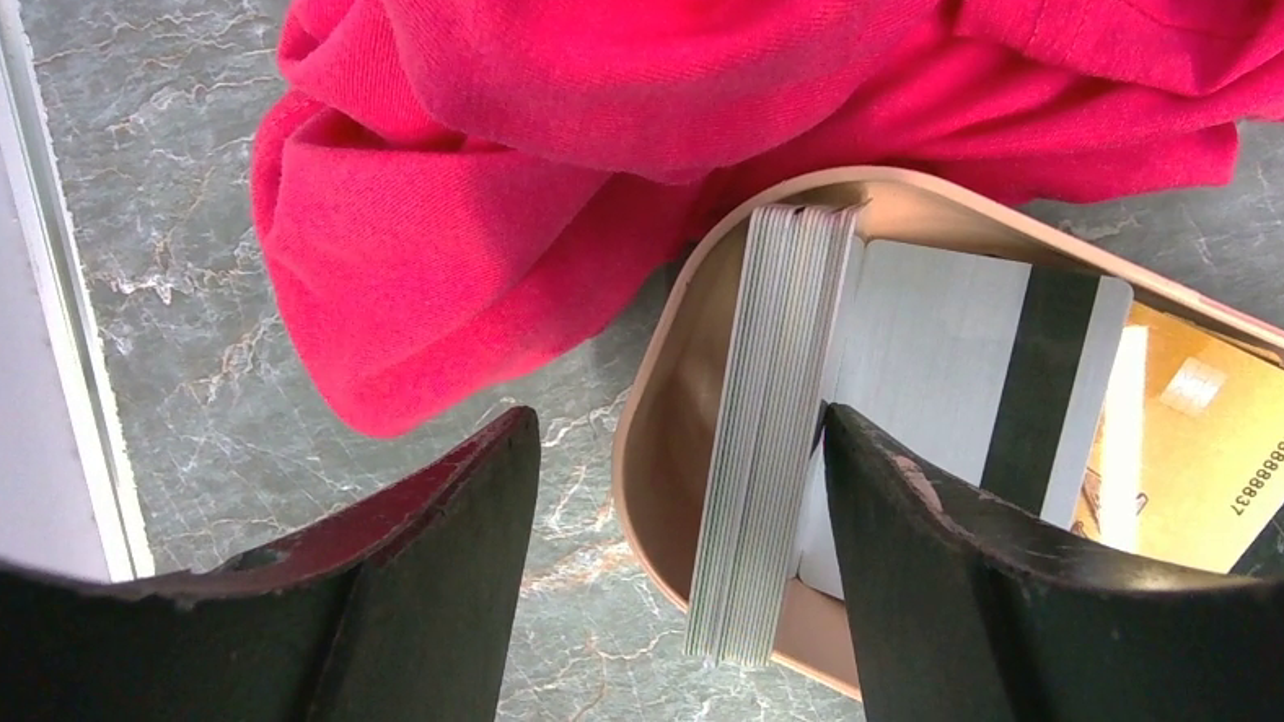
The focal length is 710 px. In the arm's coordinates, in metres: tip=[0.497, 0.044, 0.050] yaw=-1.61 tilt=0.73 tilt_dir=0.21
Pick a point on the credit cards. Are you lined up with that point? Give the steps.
Credit cards: at (784, 431)
Where the gripper would land if lowered straight down: (686, 411)
Gap right in the picture: about 0.024 m
Gap up in the picture: about 0.004 m
Picture right, in the arm's axes = (cos(yaw), sin(yaw)) = (cos(-1.61), sin(-1.61)) = (-0.039, -0.999)
Picture up, in the arm's axes = (-sin(yaw), cos(yaw)) = (0.999, -0.039)
Move = gap right * picture right + gap up * picture up = 0.024 * (-0.039, -0.999) + 0.004 * (0.999, -0.039) = (0.003, -0.024) m
Goal = tip + move = (0.497, 0.044) + (0.003, -0.024) = (0.500, 0.020) m
Distance to move = sqrt(0.003^2 + (-0.024)^2) = 0.024 m
Lined up (within 0.02 m)? 0.024 >= 0.02, so no
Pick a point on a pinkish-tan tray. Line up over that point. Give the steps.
Pinkish-tan tray: at (646, 462)
Where the gripper would land if lowered straight down: (686, 411)
Gap right in the picture: about -0.008 m
Gap up in the picture: about -0.011 m
Picture right, in the arm's axes = (cos(yaw), sin(yaw)) = (cos(-1.61), sin(-1.61)) = (-0.039, -0.999)
Picture up, in the arm's axes = (-sin(yaw), cos(yaw)) = (0.999, -0.039)
Move = gap right * picture right + gap up * picture up = -0.008 * (-0.039, -0.999) + (-0.011) * (0.999, -0.039) = (-0.011, 0.008) m
Goal = tip + move = (0.497, 0.044) + (-0.011, 0.008) = (0.486, 0.052) m
Distance to move = sqrt((-0.011)^2 + 0.008^2) = 0.014 m
Lined up before moving (within 0.02 m)? 0.014 < 0.02, so yes
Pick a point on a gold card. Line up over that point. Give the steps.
Gold card: at (1226, 447)
Where the gripper would land if lowered straight down: (686, 411)
Gap right in the picture: about 0.110 m
Gap up in the picture: about -0.004 m
Picture right, in the arm's axes = (cos(yaw), sin(yaw)) = (cos(-1.61), sin(-1.61)) = (-0.039, -0.999)
Picture up, in the arm's axes = (-sin(yaw), cos(yaw)) = (0.999, -0.039)
Move = gap right * picture right + gap up * picture up = 0.110 * (-0.039, -0.999) + (-0.004) * (0.999, -0.039) = (-0.008, -0.110) m
Goal = tip + move = (0.497, 0.044) + (-0.008, -0.110) = (0.489, -0.066) m
Distance to move = sqrt((-0.008)^2 + (-0.110)^2) = 0.110 m
Lined up before moving (within 0.02 m)? 0.110 >= 0.02, so no
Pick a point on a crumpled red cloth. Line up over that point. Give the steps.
Crumpled red cloth: at (637, 87)
Where the gripper would land if lowered straight down: (686, 411)
Gap right in the picture: about 0.010 m (measured in the arm's xy plane; from this camera angle, the point appears left of the landing spot)
Gap up in the picture: about 0.058 m
Picture right, in the arm's axes = (cos(yaw), sin(yaw)) = (cos(-1.61), sin(-1.61)) = (-0.039, -0.999)
Picture up, in the arm's axes = (-sin(yaw), cos(yaw)) = (0.999, -0.039)
Move = gap right * picture right + gap up * picture up = 0.010 * (-0.039, -0.999) + 0.058 * (0.999, -0.039) = (0.058, -0.012) m
Goal = tip + move = (0.497, 0.044) + (0.058, -0.012) = (0.555, 0.032) m
Distance to move = sqrt(0.058^2 + (-0.012)^2) = 0.059 m
Lined up before moving (within 0.02 m)? 0.059 >= 0.02, so no
